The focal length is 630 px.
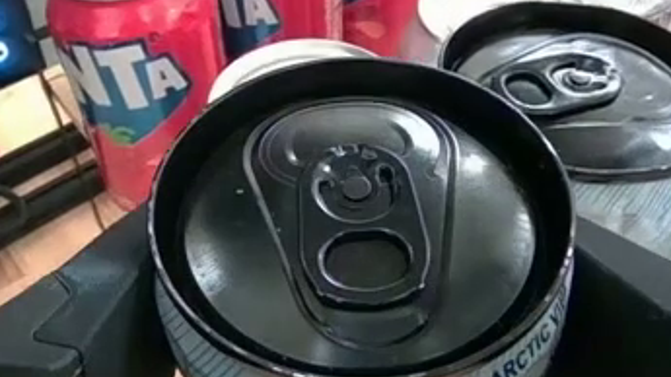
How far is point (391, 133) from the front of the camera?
92mm

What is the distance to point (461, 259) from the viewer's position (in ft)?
0.264

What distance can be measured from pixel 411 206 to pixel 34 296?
0.152ft

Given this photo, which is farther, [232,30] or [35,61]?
[35,61]

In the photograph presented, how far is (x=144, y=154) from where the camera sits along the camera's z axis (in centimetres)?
25.5

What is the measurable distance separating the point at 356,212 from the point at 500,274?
0.063 ft

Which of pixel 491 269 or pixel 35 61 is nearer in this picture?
pixel 491 269

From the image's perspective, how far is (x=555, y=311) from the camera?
0.078 metres

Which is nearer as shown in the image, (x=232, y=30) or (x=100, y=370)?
(x=100, y=370)

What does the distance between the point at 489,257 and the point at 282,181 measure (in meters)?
0.029

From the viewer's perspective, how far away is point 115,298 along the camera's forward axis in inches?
2.77

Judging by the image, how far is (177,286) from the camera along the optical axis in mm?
78

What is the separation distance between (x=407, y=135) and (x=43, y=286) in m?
0.051

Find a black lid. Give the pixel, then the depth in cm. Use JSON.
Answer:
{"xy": [358, 234], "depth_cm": 8.1}

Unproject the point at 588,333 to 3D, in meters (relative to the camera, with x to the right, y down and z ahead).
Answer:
(0.033, 0.018, 0.085)

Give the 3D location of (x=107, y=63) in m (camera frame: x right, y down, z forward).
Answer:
(-0.082, -0.045, 0.220)

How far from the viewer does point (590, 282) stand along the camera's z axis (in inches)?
3.28

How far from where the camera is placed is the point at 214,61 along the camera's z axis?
248 mm
